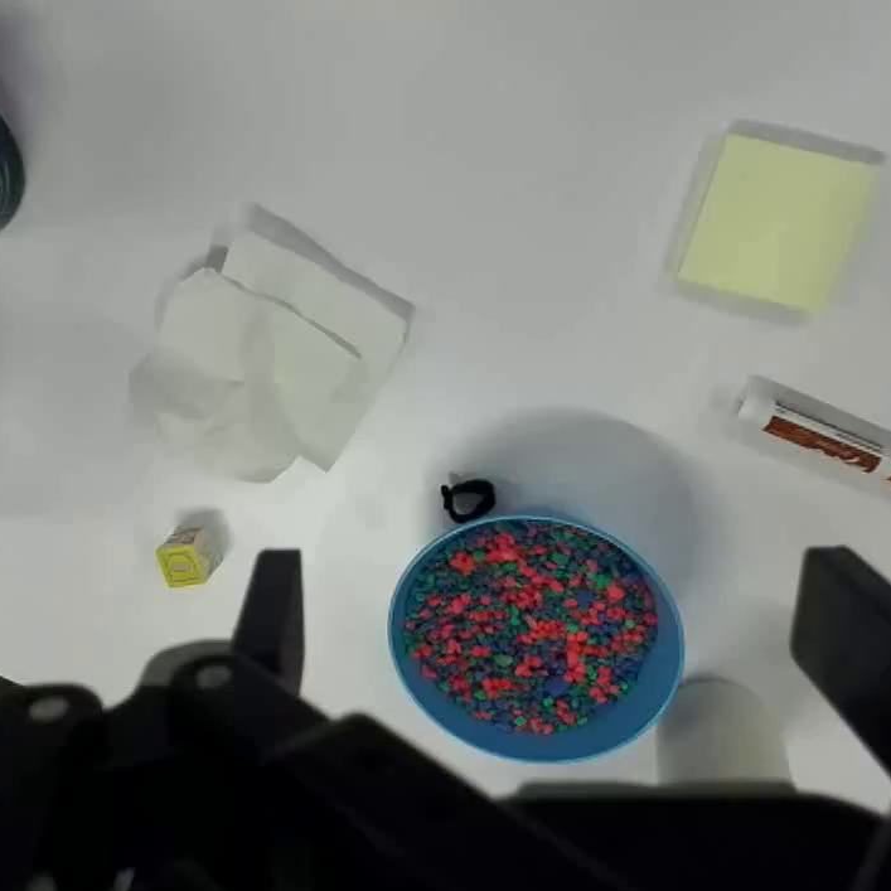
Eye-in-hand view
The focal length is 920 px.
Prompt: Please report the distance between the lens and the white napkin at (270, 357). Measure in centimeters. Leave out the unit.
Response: 59.2

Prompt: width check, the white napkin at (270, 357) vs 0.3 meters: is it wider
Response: no

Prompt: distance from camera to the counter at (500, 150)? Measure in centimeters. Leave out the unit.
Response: 51.2

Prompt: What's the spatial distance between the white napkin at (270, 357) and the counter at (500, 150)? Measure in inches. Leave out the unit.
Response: 7.5

